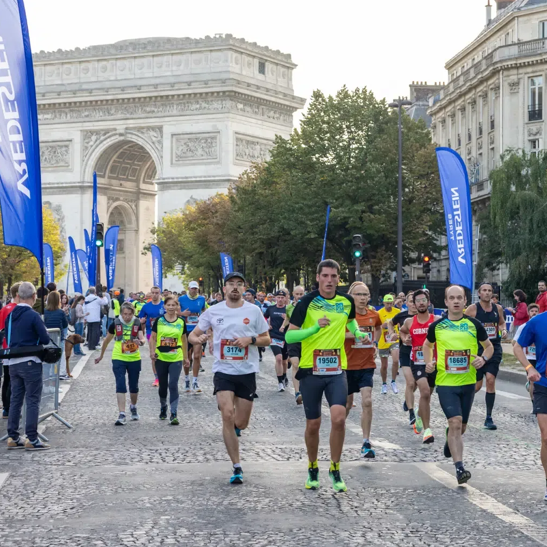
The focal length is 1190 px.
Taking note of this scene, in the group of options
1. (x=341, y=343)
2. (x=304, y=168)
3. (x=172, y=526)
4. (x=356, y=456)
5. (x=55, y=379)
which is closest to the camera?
(x=172, y=526)

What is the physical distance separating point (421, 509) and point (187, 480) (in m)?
2.16

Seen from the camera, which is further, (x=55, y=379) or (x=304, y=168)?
(x=304, y=168)

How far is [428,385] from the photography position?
12035mm

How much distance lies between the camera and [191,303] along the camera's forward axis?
808 inches

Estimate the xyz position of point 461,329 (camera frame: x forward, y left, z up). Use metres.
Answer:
(9.91, -1.56, -0.46)

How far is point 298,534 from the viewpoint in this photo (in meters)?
7.44

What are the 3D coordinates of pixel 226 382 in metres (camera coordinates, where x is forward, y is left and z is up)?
(9.76, 0.38, -0.89)

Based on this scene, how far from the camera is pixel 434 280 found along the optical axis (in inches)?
2684

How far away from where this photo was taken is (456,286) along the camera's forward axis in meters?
9.78

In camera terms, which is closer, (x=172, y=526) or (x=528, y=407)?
(x=172, y=526)

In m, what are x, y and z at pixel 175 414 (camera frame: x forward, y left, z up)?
(14.17, 1.16, -1.68)

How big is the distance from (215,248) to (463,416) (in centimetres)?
5797

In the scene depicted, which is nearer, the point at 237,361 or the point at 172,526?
the point at 172,526

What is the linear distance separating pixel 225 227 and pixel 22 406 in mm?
50836

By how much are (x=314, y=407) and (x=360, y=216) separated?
42415 mm

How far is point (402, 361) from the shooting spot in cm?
1422

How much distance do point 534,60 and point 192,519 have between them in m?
51.7

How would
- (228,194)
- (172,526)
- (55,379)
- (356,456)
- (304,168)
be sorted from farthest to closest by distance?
(228,194), (304,168), (55,379), (356,456), (172,526)

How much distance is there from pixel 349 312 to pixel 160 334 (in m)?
5.42

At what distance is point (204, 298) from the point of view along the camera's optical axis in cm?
2124

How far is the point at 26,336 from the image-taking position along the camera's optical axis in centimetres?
1183

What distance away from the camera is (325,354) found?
360 inches
